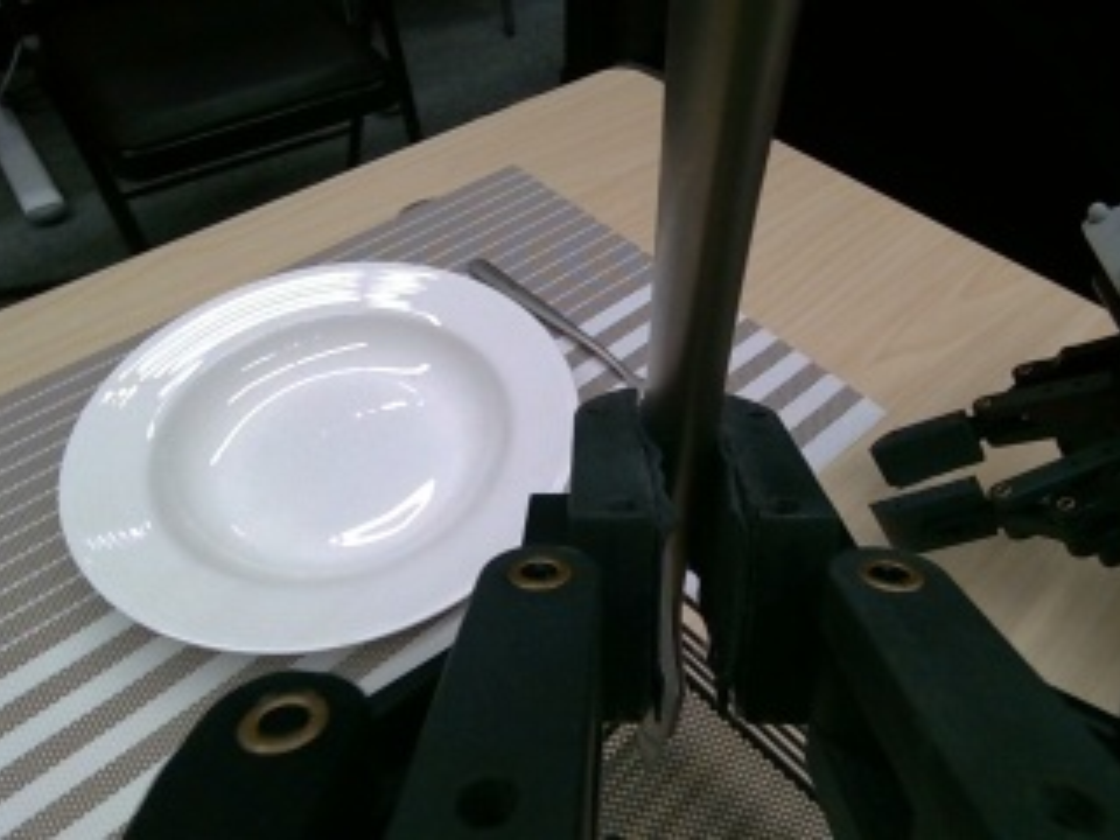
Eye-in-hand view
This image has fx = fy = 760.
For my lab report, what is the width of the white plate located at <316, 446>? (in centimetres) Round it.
20 cm.
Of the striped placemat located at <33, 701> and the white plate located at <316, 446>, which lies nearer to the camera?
The striped placemat.
